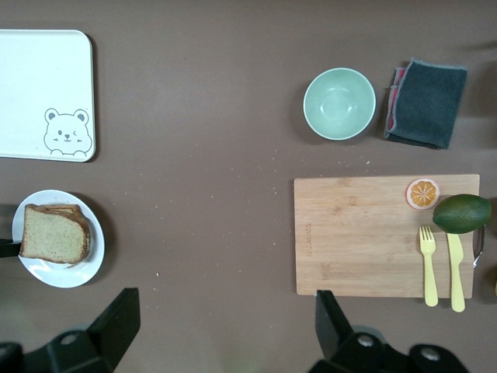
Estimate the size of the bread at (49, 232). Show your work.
Actual span ≈ 14.0 cm
Edge pixels: (24, 231), (89, 235)
Apparent span = √((89 − 24)² + (235 − 231)²) = 65 px
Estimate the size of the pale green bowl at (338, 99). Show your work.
Actual span ≈ 12.0 cm
Edge pixels: (339, 67), (339, 139)
Apparent span = 139 − 67 = 72 px
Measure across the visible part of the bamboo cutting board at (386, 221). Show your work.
Actual span ≈ 23.6 cm
Edge pixels: (386, 176), (386, 296)
Apparent span = 296 − 176 = 120 px
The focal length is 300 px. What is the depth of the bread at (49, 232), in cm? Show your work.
Distance = focal length × actual span / apparent span = 300 × 14.0 / 65 = 64.6 cm
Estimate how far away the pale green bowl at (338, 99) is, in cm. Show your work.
Distance = focal length × actual span / apparent span = 300 × 12.0 / 72 = 50.0 cm
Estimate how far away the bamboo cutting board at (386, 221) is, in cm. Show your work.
Distance = focal length × actual span / apparent span = 300 × 23.6 / 120 = 59.0 cm
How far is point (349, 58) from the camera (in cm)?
54.6
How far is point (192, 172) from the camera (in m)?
0.62
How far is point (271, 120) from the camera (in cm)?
58.3
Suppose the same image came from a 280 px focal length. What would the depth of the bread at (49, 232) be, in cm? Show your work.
Distance = focal length × actual span / apparent span = 280 × 14.0 / 65 = 60.3 cm
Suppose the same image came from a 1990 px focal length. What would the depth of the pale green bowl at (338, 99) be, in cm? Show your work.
Distance = focal length × actual span / apparent span = 1990 × 12.0 / 72 = 331.7 cm
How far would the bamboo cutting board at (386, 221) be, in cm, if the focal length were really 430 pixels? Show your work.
Distance = focal length × actual span / apparent span = 430 × 23.6 / 120 = 84.6 cm
